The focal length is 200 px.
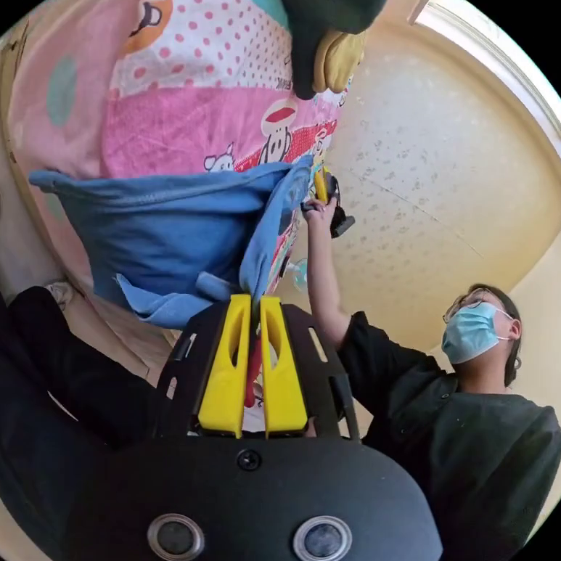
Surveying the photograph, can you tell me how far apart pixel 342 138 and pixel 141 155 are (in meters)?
1.699

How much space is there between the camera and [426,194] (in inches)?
55.56

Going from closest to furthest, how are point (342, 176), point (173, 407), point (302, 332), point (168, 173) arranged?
point (173, 407)
point (302, 332)
point (168, 173)
point (342, 176)

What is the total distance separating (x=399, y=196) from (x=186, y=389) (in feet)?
6.374

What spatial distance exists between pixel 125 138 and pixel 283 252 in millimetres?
1402

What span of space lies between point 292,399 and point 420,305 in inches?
101.84

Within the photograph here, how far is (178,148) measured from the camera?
14.6 cm

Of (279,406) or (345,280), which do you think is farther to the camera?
(345,280)

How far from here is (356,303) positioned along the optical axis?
2.354m

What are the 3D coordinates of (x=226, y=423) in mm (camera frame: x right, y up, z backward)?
(-17, -47, -55)

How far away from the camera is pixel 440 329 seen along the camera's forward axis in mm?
2153

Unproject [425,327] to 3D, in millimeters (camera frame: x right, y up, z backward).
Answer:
(1870, -545, -2214)

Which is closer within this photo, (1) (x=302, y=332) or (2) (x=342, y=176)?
(1) (x=302, y=332)

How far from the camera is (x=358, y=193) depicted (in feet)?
5.294

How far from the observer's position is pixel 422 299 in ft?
6.622

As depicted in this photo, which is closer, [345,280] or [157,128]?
[157,128]

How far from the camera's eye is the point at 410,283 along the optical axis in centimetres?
196.5

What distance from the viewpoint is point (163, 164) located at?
0.143 meters

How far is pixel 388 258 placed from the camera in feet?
6.199

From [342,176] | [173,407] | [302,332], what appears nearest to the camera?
[173,407]

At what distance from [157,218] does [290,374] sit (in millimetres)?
168

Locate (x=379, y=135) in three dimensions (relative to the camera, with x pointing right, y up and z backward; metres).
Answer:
(0.769, 1.106, -1.253)

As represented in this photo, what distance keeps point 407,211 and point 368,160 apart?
0.552 metres
